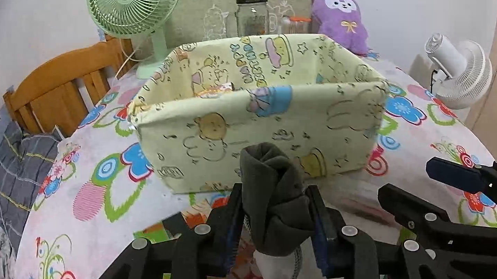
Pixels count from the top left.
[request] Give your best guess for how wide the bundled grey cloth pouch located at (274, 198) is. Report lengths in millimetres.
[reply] 28
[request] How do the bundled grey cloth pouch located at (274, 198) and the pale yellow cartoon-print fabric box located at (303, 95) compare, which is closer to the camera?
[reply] bundled grey cloth pouch
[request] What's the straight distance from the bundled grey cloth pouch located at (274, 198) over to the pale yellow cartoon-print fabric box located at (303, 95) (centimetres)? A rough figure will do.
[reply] 7
